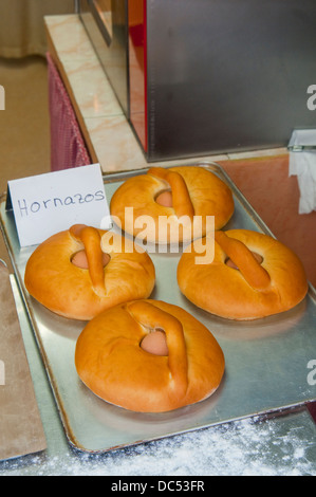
What's the minimum gripper opening that fits around the golden brown bread roll at 145,368?
1) 9.9cm 2) 17.8cm 3) 32.1cm
2
I'd like to know the width of the braided dough strip at 171,336.
1) 1.0cm 2) 2.0cm
2
Estimate the camera's range to the white paper sign.
1) 85.7cm 2) 54.3cm 3) 135.4cm
3
